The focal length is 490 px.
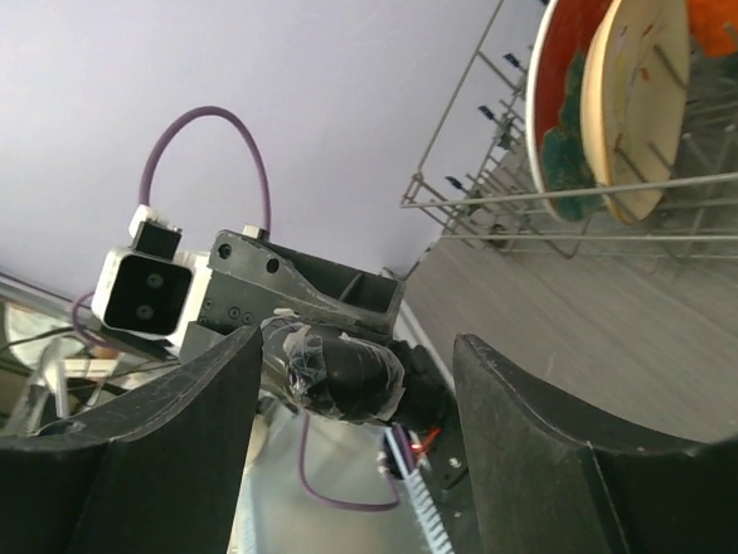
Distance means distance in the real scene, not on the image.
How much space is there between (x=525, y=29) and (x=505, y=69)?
0.06 metres

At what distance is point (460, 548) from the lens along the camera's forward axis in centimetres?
49.3

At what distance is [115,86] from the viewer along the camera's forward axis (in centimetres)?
62.4

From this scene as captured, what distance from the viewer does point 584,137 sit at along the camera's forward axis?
0.36 m

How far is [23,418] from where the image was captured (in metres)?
0.70

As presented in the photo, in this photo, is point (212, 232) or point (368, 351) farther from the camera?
point (212, 232)

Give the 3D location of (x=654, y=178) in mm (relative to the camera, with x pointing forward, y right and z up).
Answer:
(433, 250, 87)

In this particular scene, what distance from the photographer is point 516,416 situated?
87 mm

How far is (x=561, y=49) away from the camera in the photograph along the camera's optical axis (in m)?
0.38

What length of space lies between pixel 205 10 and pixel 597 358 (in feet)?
1.98

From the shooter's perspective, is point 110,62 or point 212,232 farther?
point 212,232

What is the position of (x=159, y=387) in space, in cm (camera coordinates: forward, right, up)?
(9.6, -4.1, -2.2)

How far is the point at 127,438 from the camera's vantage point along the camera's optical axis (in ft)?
0.22

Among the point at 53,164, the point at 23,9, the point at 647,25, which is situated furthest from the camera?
the point at 53,164

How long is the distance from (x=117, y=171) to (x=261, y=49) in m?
0.26

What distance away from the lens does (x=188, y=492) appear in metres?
0.09

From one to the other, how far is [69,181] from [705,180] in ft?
2.35

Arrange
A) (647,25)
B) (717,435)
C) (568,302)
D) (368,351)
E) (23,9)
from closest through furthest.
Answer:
(368,351), (717,435), (647,25), (568,302), (23,9)

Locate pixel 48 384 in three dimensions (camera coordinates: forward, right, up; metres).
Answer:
(0.674, -0.446, -0.150)

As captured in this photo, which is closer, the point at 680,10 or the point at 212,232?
the point at 680,10

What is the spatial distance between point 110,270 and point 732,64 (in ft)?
1.82

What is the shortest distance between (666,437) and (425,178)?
729 mm

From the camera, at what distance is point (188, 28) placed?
61.4 cm
